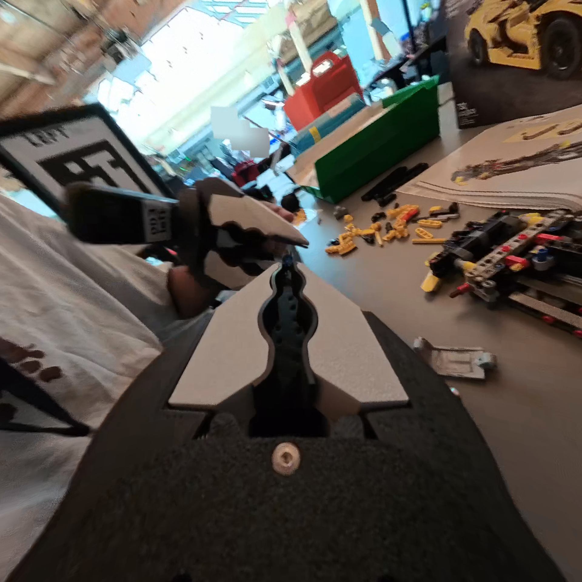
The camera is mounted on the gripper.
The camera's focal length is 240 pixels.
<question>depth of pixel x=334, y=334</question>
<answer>85 mm</answer>
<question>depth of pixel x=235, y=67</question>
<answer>4863 mm</answer>
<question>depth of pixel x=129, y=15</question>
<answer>3698 mm</answer>
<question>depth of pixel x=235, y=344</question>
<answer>81 mm</answer>
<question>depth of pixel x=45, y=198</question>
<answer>453 mm</answer>
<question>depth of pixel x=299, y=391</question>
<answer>202 mm</answer>
